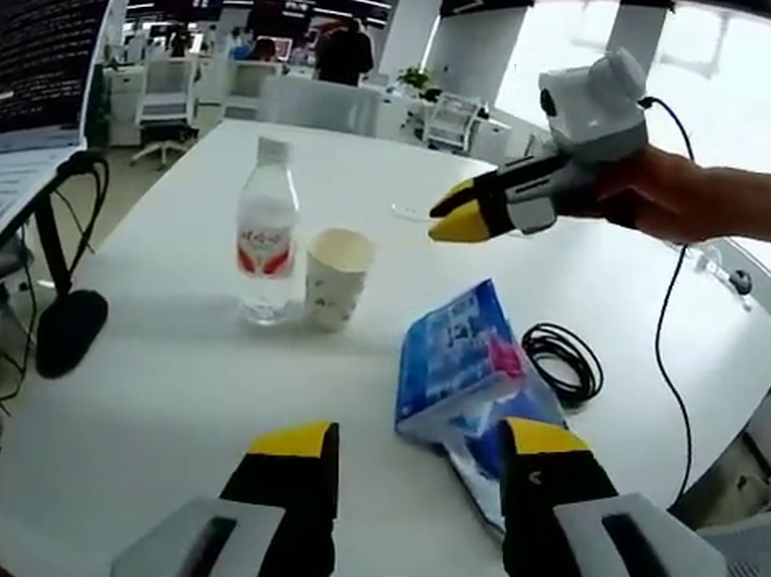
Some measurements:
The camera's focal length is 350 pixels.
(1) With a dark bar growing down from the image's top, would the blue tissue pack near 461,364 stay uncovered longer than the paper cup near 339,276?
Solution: yes
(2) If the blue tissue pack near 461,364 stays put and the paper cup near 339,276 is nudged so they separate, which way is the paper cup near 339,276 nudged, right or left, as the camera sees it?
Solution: left
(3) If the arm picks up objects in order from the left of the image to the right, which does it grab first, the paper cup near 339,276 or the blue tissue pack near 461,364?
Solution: the paper cup
